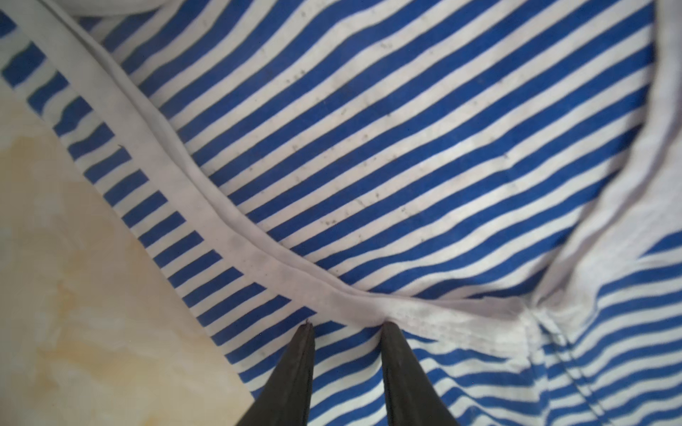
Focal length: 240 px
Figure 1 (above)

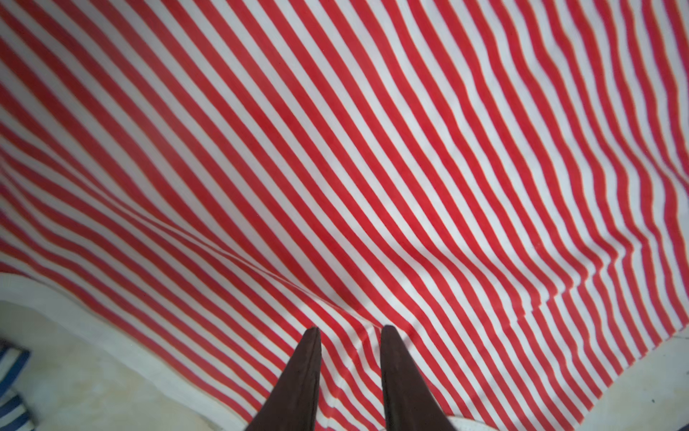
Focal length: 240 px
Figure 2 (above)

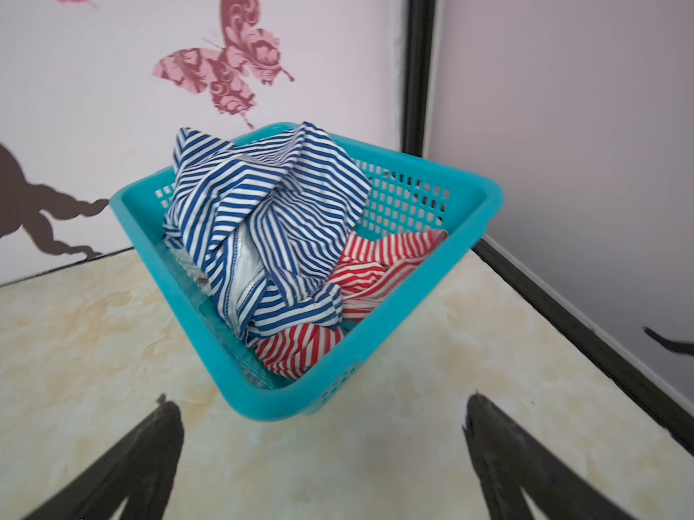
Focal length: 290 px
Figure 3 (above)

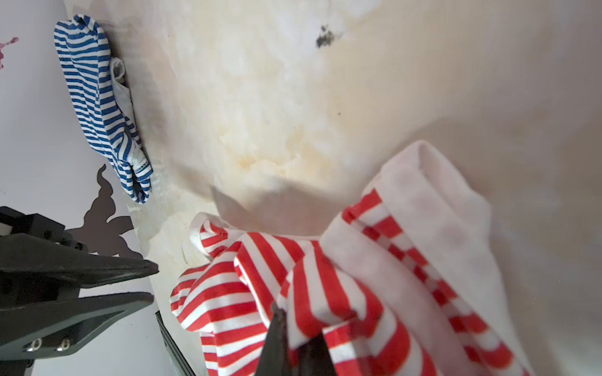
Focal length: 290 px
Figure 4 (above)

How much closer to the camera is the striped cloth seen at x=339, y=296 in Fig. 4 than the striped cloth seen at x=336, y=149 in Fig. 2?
27mm.
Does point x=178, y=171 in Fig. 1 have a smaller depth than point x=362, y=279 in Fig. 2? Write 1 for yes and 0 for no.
1
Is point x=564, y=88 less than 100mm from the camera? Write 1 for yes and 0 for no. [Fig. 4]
1
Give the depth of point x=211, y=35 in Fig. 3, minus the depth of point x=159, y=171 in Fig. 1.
276mm.
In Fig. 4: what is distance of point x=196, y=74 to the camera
171mm.
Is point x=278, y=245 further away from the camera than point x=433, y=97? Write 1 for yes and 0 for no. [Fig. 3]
0
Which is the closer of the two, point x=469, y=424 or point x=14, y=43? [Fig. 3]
Point x=469, y=424.
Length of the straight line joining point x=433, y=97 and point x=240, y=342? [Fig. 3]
432mm.
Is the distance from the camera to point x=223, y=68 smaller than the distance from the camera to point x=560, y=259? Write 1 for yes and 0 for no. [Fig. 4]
0
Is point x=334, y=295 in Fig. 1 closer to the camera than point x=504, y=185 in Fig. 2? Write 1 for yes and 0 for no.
1
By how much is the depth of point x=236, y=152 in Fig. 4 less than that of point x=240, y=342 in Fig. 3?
90mm.
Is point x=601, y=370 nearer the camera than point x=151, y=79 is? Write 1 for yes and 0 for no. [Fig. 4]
1
